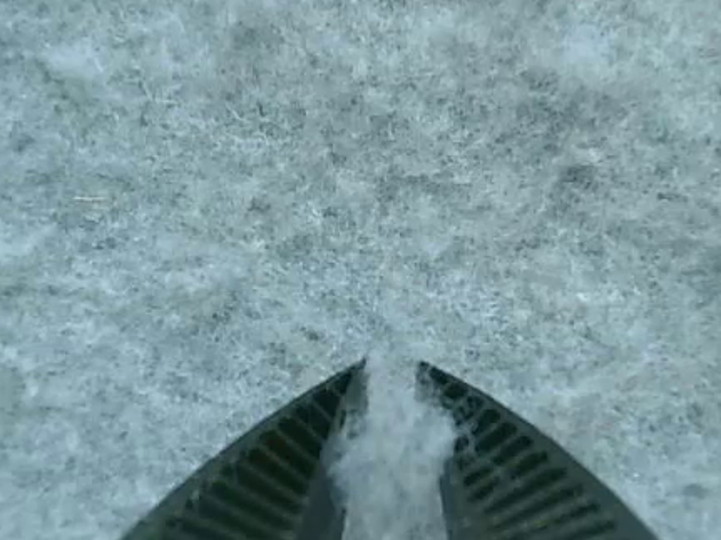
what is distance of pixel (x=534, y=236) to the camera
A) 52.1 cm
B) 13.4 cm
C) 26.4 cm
B
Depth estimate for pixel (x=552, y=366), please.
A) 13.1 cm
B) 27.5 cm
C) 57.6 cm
A
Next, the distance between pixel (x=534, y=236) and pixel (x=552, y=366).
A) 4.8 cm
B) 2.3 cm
B
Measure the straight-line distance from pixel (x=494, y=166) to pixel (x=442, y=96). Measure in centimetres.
1.6 cm
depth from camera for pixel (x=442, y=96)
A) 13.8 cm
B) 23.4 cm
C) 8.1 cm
A
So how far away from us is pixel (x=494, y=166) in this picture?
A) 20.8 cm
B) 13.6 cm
B
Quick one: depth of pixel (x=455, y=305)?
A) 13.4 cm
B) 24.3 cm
A
